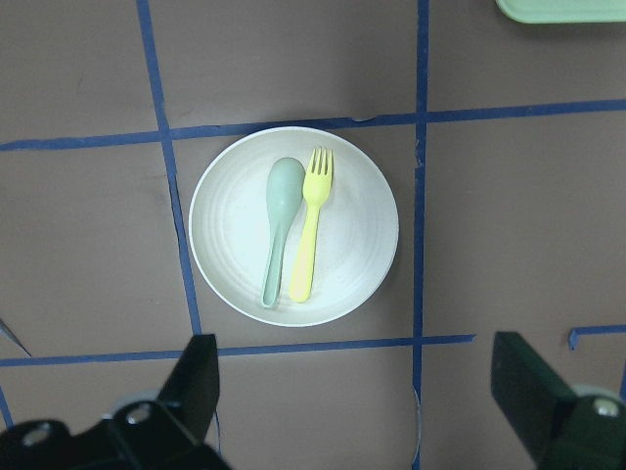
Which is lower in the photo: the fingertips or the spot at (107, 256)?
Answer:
The fingertips are lower in the photo.
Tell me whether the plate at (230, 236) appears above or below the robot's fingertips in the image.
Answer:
In the image, the plate at (230, 236) is above the robot's fingertips.
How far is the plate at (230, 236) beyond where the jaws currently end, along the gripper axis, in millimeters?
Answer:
That'd be 303 mm.
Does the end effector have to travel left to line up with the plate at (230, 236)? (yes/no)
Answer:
Yes
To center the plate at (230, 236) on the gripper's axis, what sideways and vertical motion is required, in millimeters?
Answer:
You'd move 110 mm left and 27 mm down.
